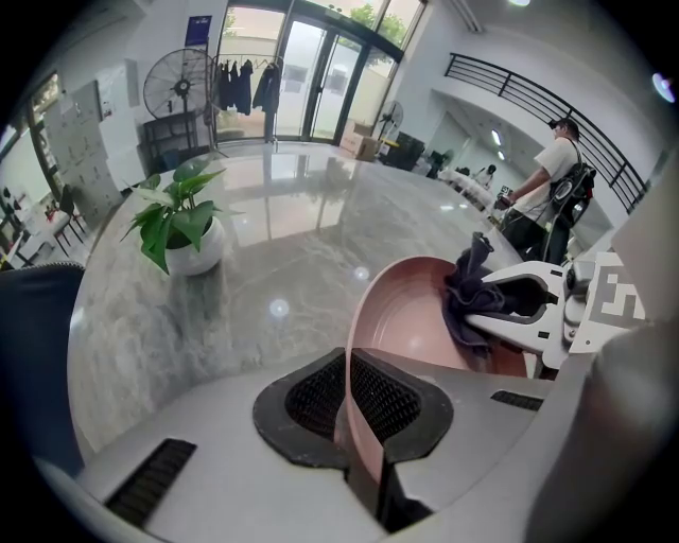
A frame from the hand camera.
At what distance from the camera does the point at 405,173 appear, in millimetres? 508
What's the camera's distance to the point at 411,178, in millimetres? 484
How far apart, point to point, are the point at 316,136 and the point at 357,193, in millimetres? 3707
